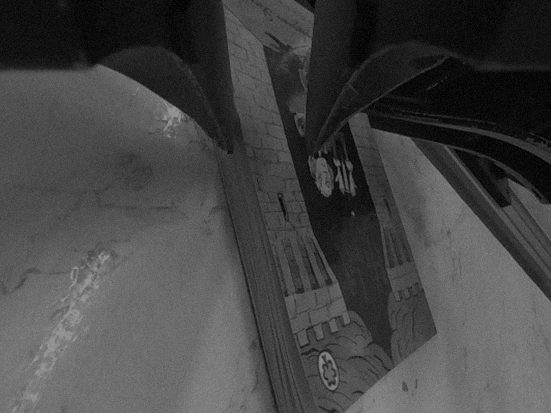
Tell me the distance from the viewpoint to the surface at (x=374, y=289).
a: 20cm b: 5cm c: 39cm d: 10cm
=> a: 20cm
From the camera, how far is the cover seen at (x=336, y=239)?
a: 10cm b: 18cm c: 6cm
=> b: 18cm
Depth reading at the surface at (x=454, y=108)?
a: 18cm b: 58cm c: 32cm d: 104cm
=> a: 18cm
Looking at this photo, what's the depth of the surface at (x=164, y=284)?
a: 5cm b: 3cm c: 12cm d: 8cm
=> c: 12cm
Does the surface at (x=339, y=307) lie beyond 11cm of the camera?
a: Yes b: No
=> a: Yes
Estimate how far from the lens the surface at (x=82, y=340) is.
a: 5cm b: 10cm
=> b: 10cm
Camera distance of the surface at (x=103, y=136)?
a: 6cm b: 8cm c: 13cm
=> c: 13cm
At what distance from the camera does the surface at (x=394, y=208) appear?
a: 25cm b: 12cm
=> a: 25cm
